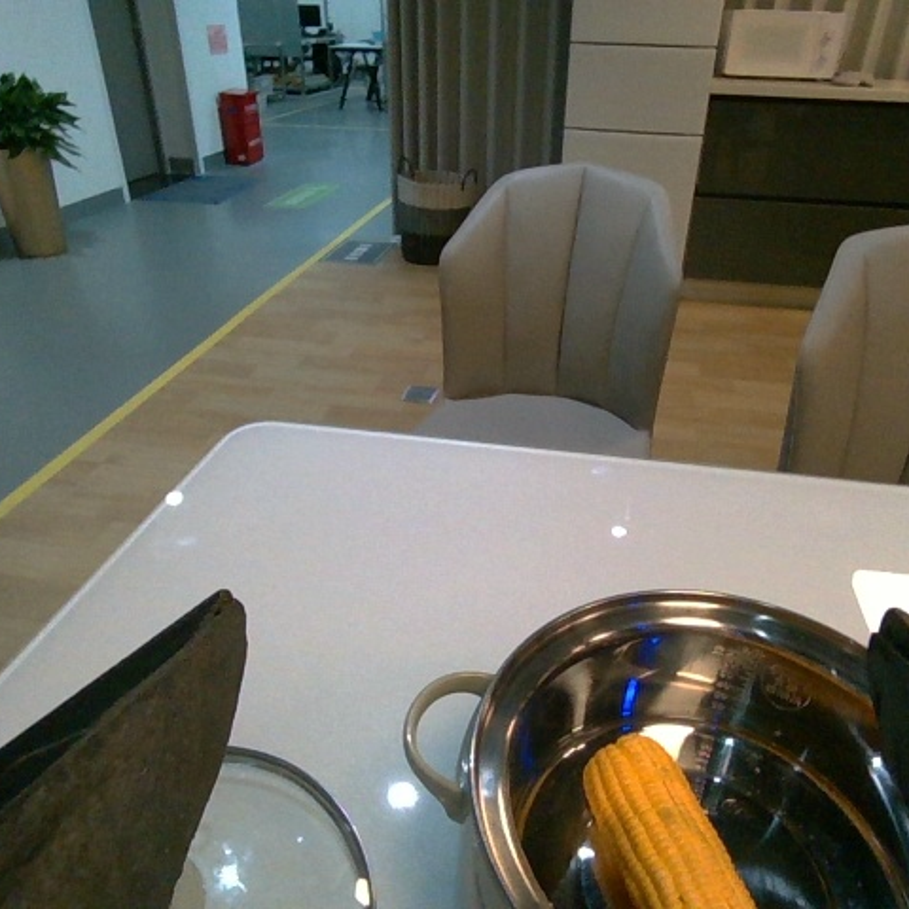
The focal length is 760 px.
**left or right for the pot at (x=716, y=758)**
The pot at (x=716, y=758)? right.

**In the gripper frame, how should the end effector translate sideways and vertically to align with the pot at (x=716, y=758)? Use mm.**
The gripper should go 120 millimeters right and 280 millimeters down.

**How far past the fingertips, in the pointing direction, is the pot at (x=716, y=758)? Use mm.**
The pot at (x=716, y=758): 204 millimeters.

